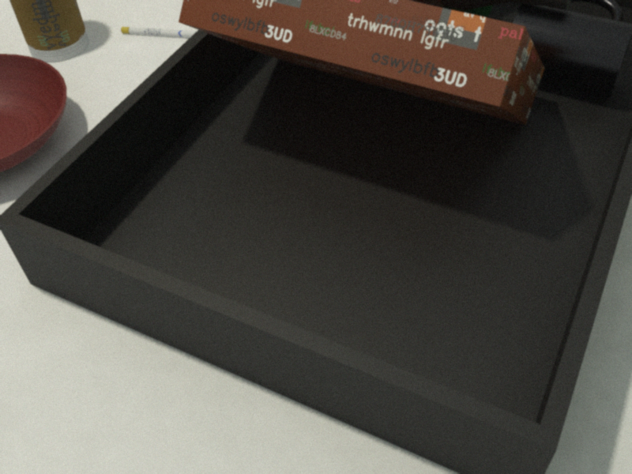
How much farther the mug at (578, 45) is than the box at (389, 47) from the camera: 5 inches.
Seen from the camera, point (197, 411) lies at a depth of 19 inches.
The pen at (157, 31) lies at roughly 31 inches from the camera.
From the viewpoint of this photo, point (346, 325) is 20 inches away.
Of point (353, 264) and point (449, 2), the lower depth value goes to point (353, 264).
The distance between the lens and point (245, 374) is 19 inches.
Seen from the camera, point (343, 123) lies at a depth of 26 inches.
